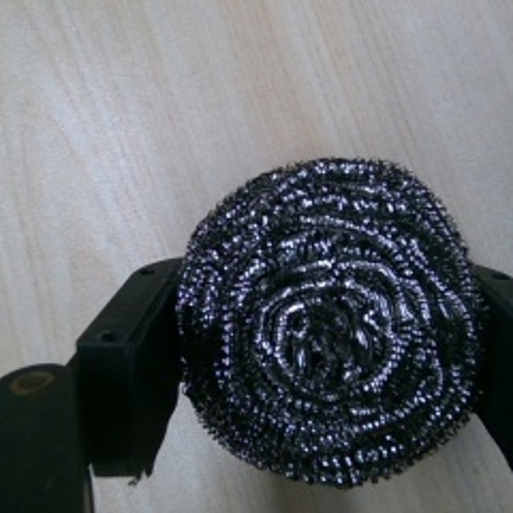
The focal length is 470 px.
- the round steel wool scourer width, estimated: 0.04 meters
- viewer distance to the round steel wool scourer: 0.06 meters
